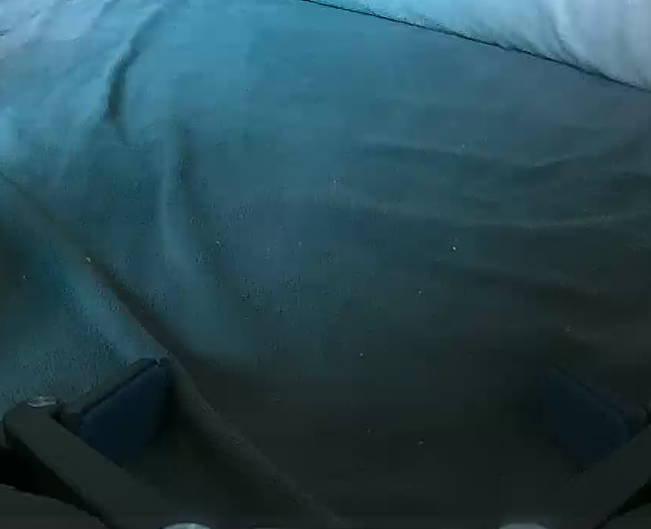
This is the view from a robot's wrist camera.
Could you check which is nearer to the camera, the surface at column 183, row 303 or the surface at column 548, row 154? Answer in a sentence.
Of the surface at column 183, row 303 and the surface at column 548, row 154, the lower depth value goes to the surface at column 183, row 303.
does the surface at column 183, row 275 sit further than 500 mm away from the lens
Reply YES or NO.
NO
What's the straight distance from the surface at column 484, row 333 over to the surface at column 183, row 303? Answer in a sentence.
Measured point to point, the surface at column 484, row 333 and the surface at column 183, row 303 are 96 mm apart.
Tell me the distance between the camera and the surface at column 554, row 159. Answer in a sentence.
Looking through the camera, the surface at column 554, row 159 is about 248 mm away.
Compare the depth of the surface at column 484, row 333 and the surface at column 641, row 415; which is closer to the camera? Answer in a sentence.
Of the surface at column 641, row 415 and the surface at column 484, row 333, the one nearer the lens is the surface at column 641, row 415.
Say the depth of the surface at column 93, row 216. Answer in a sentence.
The distance from the camera to the surface at column 93, row 216 is 219 mm.
